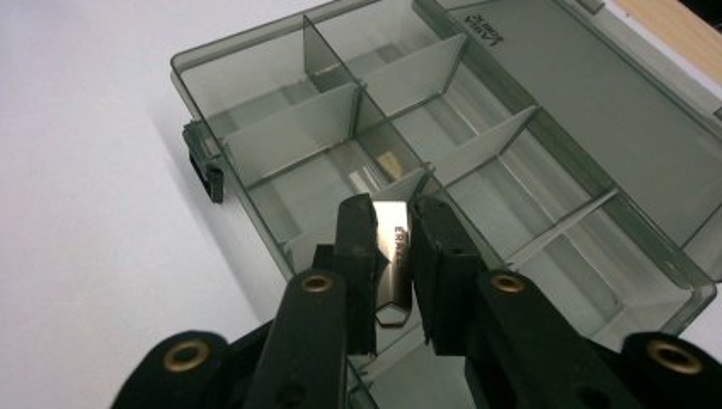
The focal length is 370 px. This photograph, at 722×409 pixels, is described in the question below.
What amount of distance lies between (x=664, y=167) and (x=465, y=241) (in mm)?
200

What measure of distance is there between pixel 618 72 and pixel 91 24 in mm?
321

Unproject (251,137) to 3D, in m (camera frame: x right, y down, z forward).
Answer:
(-0.043, -0.026, 0.145)

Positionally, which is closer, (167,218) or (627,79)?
(167,218)

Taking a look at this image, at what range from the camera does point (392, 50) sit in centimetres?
22.3

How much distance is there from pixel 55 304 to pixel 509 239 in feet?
0.652

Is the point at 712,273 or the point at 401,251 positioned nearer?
the point at 401,251

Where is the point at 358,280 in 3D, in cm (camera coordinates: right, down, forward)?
(0.0, 1.5, 7.5)

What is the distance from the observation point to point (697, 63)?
0.885 ft

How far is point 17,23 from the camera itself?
204 mm

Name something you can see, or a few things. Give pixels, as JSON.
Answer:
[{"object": "organizer box", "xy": [596, 154]}]

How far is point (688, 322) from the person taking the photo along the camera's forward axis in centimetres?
13.2

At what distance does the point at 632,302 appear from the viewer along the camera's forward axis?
17.3 centimetres

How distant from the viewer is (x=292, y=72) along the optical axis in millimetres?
198

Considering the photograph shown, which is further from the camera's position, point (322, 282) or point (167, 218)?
point (167, 218)

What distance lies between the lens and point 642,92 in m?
0.230

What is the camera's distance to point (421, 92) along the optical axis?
0.200 metres

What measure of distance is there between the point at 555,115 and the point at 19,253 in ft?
0.900
